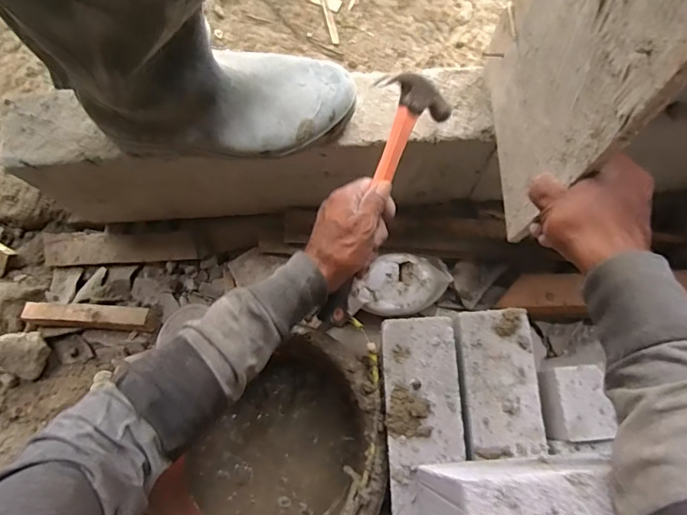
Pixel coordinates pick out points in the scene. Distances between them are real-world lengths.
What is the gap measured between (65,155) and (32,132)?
51 mm

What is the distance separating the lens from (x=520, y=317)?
0.483m

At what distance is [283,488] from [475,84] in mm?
547

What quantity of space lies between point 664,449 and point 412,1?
3.039 feet

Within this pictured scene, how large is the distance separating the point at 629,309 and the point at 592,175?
11.2 centimetres

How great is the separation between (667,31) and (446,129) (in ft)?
1.028

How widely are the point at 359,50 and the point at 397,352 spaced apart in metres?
0.643

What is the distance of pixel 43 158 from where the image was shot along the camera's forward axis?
0.570 metres

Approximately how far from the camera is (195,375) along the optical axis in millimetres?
379

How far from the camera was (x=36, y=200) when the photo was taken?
76.0cm

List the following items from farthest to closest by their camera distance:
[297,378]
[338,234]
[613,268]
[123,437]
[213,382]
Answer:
[297,378] → [338,234] → [213,382] → [123,437] → [613,268]

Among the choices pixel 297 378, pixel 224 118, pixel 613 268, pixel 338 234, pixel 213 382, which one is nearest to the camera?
pixel 613 268

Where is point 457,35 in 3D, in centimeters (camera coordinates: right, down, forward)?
(22.0, -42.2, 90.0)

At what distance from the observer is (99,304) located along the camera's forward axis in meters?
0.734

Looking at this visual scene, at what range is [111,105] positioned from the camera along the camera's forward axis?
1.477 feet

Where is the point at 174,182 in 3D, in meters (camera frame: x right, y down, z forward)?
(-0.228, -0.099, 0.636)

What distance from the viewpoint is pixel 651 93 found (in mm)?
251

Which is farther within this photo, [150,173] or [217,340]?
[150,173]

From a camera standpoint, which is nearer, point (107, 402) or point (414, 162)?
point (107, 402)

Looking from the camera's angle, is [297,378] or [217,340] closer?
[217,340]

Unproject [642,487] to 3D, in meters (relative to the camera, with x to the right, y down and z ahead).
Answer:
(0.159, 0.122, 0.230)

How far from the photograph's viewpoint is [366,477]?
45.5 centimetres

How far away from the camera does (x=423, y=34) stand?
2.971 feet
